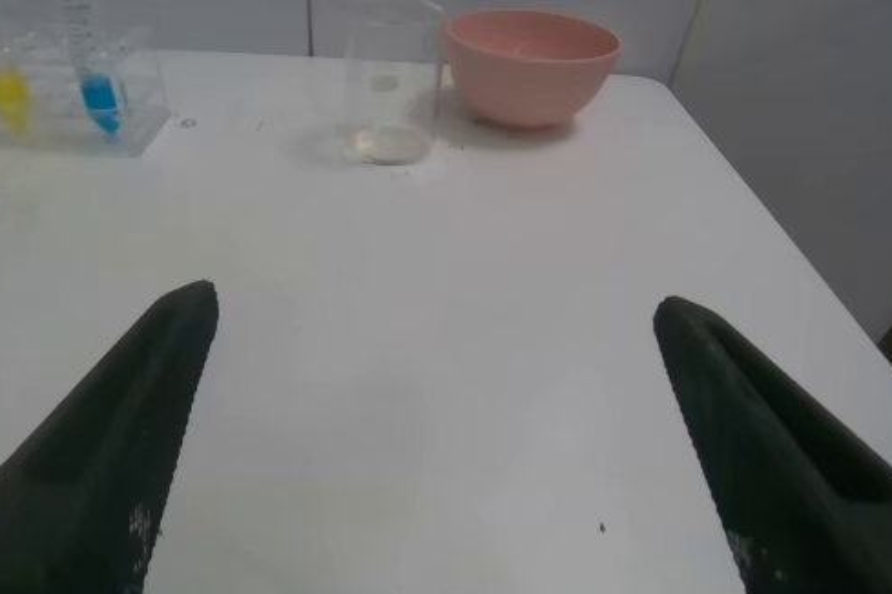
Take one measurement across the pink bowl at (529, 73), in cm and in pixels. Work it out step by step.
Actual size ≈ 12.7 cm
Edge pixels: (451, 68), (611, 68)
Size in the image = 611 - 451 = 160 px
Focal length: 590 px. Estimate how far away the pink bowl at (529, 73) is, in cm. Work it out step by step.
Distance = focal length · actual size / size in the image = 590 · 12.7 / 160 = 46.8 cm
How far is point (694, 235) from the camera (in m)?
0.410
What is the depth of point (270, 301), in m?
0.341
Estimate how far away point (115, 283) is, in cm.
34.8
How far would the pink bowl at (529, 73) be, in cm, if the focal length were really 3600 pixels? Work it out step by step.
Distance = focal length · actual size / size in the image = 3600 · 12.7 / 160 = 285.8 cm
